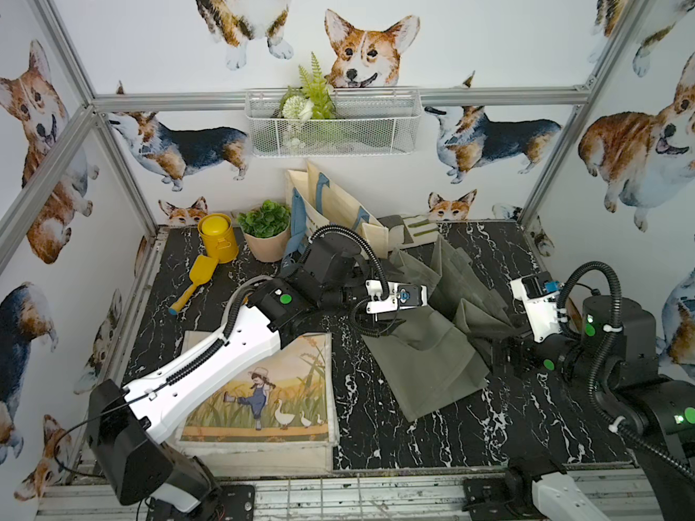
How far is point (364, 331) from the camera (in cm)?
65.8
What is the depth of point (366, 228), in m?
0.92
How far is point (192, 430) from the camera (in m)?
0.80
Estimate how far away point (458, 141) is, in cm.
106.9
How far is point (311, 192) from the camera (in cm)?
106.9
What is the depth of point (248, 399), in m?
0.86
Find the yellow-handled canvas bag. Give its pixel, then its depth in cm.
(289, 401), 85.0 cm
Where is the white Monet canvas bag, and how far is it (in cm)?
(316, 456), 79.8 cm
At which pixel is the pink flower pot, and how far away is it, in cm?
(260, 248), 107.7 cm
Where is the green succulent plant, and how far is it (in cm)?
(270, 219), 105.0 cm
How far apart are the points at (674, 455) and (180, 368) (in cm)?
52.0
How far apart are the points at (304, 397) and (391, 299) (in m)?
0.39
